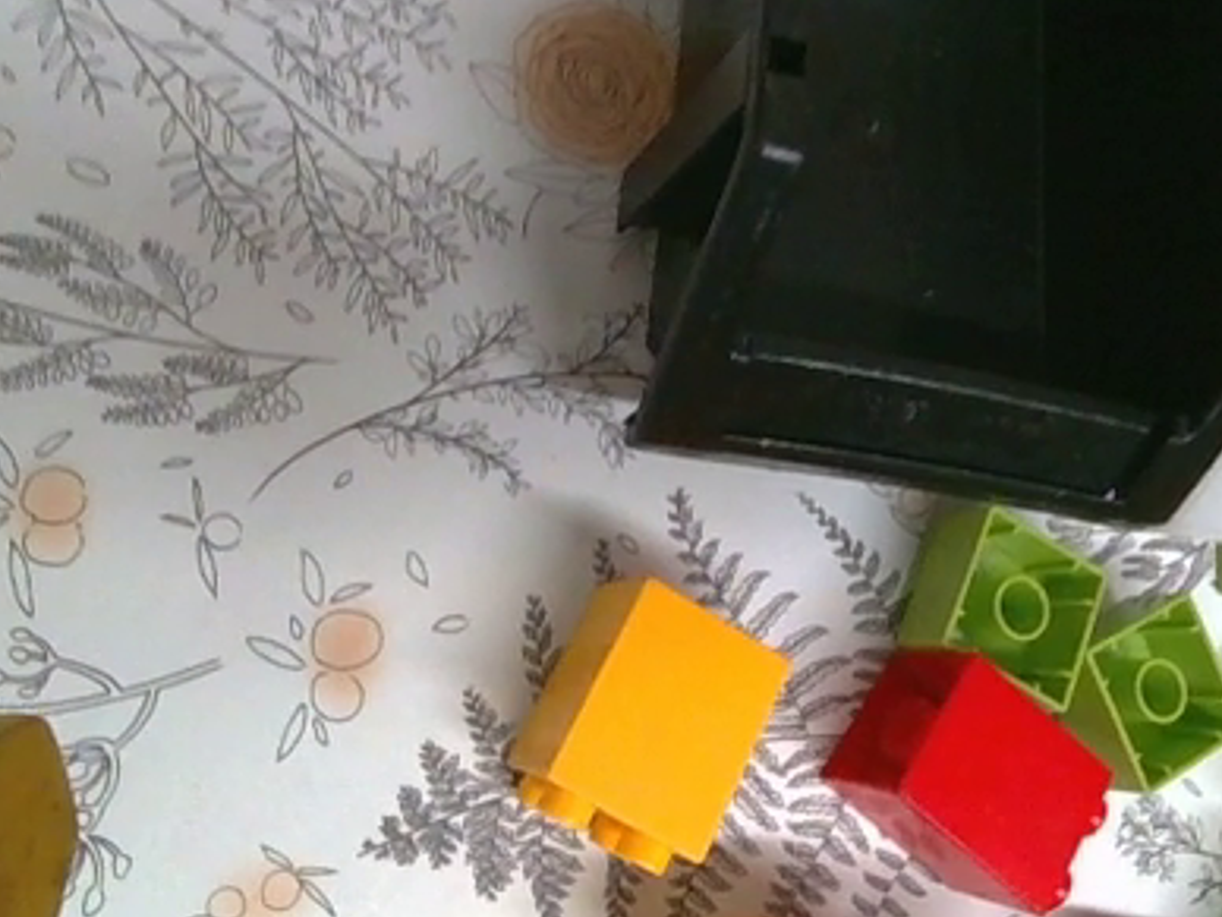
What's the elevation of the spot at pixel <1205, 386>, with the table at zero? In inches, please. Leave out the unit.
2.1

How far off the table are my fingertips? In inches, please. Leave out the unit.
5.8

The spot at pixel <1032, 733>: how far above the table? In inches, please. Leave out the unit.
1.2

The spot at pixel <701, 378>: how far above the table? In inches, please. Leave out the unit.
1.7

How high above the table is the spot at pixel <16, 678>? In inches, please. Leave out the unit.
0.0

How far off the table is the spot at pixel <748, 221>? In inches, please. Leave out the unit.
2.7

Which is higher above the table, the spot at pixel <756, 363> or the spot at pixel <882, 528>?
spot at pixel <756, 363>

